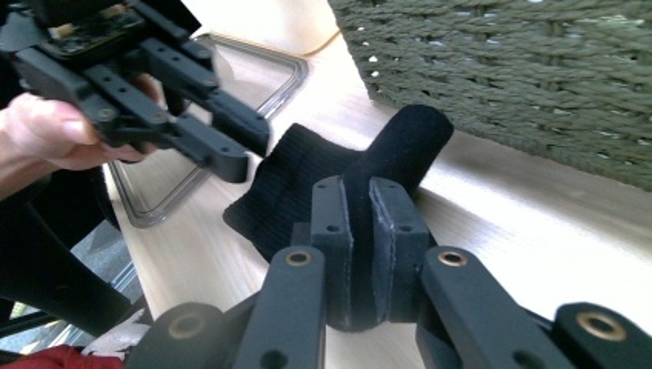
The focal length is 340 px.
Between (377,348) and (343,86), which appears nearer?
(377,348)

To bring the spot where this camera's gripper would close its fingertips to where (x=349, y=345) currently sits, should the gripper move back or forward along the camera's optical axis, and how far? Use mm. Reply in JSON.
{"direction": "forward", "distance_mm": 32}

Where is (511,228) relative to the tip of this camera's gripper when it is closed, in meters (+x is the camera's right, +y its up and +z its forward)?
(0.071, -0.013, 0.030)

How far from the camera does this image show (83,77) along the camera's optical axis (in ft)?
0.520

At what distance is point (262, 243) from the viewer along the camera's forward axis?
177 millimetres

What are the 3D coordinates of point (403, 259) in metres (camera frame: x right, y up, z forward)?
(0.017, -0.016, 0.071)

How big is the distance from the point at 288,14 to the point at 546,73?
216mm

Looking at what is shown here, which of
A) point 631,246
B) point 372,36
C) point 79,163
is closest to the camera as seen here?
point 631,246

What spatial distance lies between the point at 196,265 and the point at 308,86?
16.4 cm

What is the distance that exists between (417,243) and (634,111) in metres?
0.099

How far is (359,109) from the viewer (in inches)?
9.20

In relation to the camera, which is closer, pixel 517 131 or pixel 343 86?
pixel 517 131

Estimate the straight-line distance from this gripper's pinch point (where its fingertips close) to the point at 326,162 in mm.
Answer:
73

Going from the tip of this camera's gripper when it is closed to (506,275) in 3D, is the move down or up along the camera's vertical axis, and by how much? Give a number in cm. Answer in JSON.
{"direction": "down", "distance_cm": 3.1}

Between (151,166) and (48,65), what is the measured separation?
0.177 metres

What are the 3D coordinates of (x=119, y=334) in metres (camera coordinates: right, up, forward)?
(-0.195, -0.143, 0.313)

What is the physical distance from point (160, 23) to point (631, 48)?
0.690 feet

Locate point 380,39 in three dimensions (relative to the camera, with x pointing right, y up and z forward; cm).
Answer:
(2.9, 7.6, 17.7)

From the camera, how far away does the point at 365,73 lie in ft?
0.696

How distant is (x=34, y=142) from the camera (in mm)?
184

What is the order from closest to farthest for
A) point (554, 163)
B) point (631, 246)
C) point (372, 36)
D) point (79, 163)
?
point (631, 246) → point (554, 163) → point (372, 36) → point (79, 163)

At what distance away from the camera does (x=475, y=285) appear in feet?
0.199

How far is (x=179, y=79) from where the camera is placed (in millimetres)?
183

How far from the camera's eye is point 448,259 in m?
0.069

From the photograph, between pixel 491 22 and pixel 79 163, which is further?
pixel 79 163

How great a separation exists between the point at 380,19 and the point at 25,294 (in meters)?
0.493

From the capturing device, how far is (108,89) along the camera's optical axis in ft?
0.506
